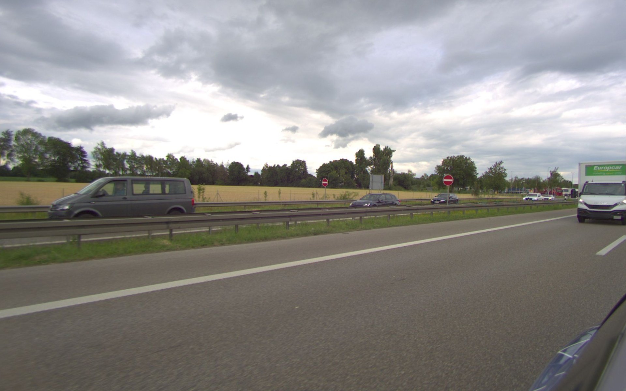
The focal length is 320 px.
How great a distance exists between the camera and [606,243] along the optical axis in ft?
31.7

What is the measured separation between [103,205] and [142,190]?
1.40 metres

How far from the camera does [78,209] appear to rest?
35.1 ft

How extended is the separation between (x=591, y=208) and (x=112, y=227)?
21350 mm

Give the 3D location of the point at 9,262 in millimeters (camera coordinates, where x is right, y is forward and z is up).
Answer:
(-5724, 6186, -1296)

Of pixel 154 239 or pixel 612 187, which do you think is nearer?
pixel 154 239

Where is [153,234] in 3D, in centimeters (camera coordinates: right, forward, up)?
(-496, 1035, -132)

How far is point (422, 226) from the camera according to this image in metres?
13.8

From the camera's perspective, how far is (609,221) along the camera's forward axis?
1757 cm

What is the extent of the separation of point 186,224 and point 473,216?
16708mm

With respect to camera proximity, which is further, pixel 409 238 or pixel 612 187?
pixel 612 187

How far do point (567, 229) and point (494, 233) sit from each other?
425 centimetres

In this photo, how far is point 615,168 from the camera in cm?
1782

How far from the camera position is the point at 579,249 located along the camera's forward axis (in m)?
8.55

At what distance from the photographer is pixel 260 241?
9.25 metres

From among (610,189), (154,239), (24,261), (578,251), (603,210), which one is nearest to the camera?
(24,261)

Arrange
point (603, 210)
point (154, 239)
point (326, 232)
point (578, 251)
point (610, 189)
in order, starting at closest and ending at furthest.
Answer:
point (578, 251) → point (154, 239) → point (326, 232) → point (603, 210) → point (610, 189)

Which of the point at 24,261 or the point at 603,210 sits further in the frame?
the point at 603,210

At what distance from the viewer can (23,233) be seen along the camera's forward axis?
257 inches

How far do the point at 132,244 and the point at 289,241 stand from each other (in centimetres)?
398

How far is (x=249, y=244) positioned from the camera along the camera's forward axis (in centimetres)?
884

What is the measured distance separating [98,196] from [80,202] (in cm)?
53

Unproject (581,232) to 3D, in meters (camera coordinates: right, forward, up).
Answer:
(10.46, 12.40, -1.50)
